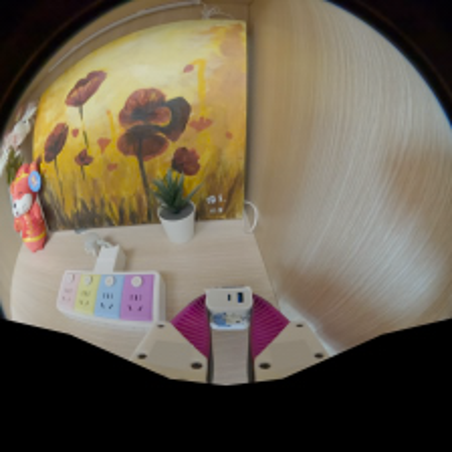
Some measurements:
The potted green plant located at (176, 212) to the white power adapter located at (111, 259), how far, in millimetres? ~125 millimetres
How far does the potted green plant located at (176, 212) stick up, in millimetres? ~102 millimetres
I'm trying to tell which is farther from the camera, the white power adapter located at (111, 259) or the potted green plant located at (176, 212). the potted green plant
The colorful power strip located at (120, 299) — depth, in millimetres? ~172 millimetres
